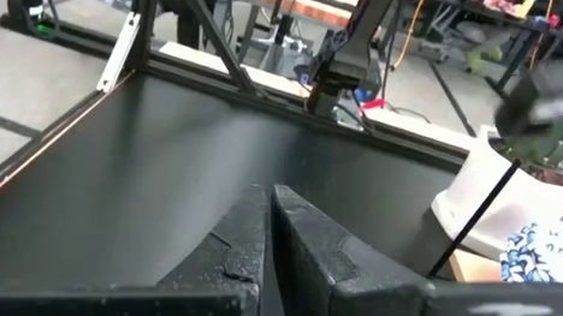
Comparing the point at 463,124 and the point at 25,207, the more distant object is the point at 463,124.
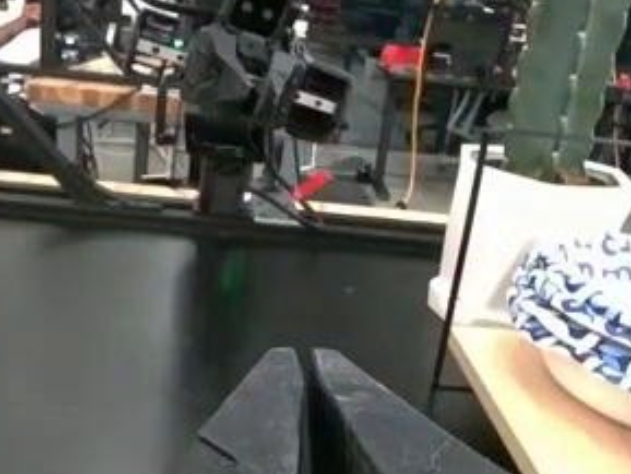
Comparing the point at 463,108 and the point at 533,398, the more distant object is the point at 463,108.
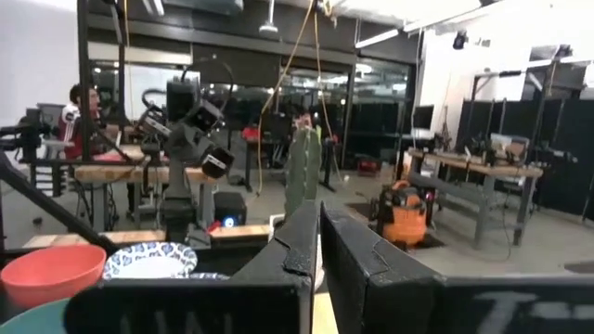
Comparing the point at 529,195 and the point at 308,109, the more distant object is the point at 308,109.
